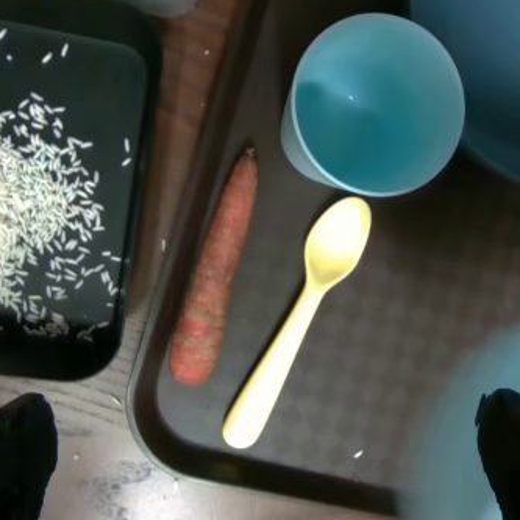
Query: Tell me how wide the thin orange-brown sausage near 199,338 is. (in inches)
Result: approximately 0.8in
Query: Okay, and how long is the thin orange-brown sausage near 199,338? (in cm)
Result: approximately 12.8cm
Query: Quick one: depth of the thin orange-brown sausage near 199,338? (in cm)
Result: approximately 26.8cm
